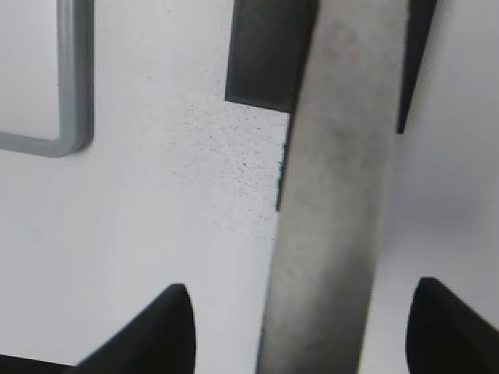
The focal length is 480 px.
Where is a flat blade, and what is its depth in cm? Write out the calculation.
Location: (331, 229)
Edge pixels: (278, 230), (374, 244)
Span in the image = sqrt((374 - 278)**2 + (244 - 230)**2) = 97 px
Real span ~ 1.6 cm
Depth = focal length * real span / span in the image = 480 * 1.6 / 97 = 7.9 cm
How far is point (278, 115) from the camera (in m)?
0.216
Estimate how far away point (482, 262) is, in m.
0.244
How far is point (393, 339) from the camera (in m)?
0.264
